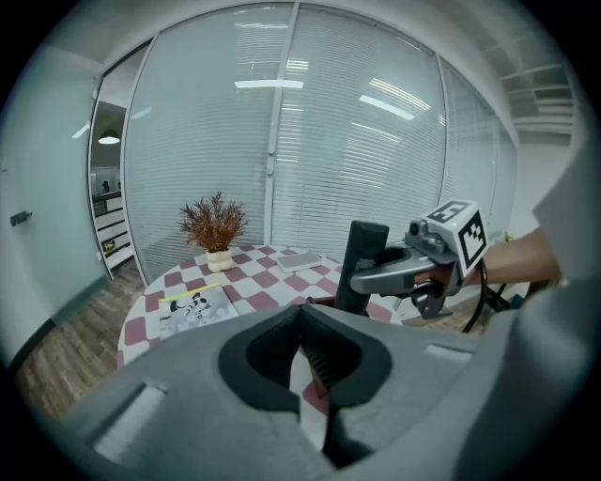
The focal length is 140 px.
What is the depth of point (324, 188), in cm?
67.7
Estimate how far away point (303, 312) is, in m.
0.099
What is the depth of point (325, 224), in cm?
74.0
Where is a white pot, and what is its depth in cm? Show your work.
Pixel: (219, 260)
Edge pixels: (207, 263), (232, 260)
Size in the image = √((232 − 207)² + (263 − 260)²) = 25 px
True size ≈ 8.8 cm
Distance from the camera = focal length × true size / size in the image = 140 × 8.8 / 25 = 49.3 cm
